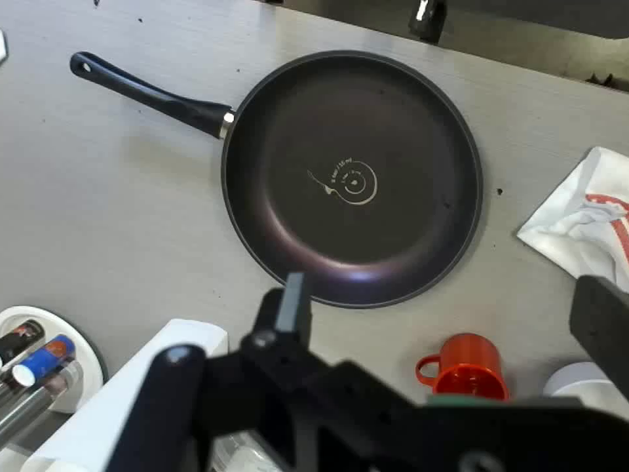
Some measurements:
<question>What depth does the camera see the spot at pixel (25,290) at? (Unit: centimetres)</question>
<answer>About 88.7 centimetres</answer>
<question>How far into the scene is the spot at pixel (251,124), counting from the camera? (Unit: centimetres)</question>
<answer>About 59.5 centimetres</answer>
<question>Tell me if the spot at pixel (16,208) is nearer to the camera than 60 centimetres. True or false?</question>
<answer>False</answer>
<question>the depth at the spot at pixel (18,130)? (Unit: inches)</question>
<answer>About 29.6 inches</answer>
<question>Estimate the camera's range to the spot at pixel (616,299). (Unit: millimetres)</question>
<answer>About 135 millimetres</answer>
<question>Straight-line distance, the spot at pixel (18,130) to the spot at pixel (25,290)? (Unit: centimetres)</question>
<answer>About 29.4 centimetres</answer>
